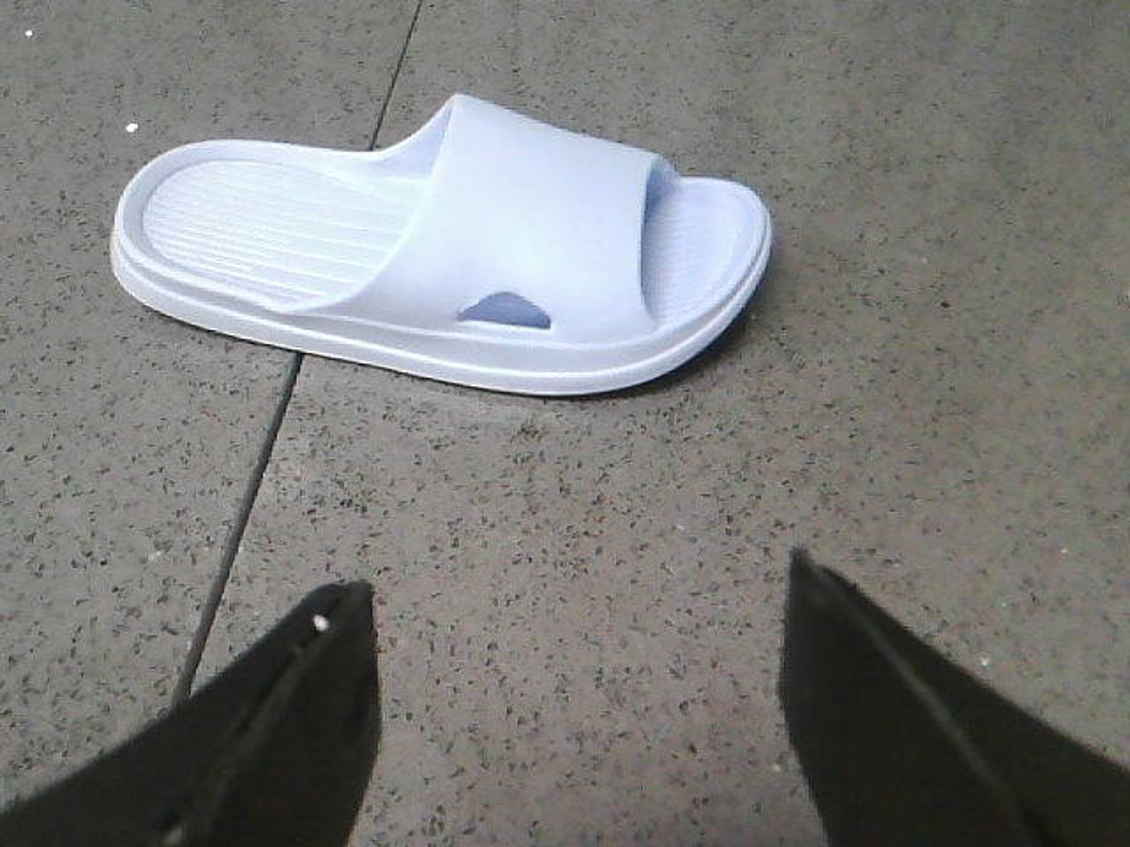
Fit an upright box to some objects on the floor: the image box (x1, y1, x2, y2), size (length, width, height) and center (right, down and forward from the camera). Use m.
white slide sandal: [111, 95, 772, 395], [0.230, 0.095, 0.059], [-0.045, -0.068, 0.310] m

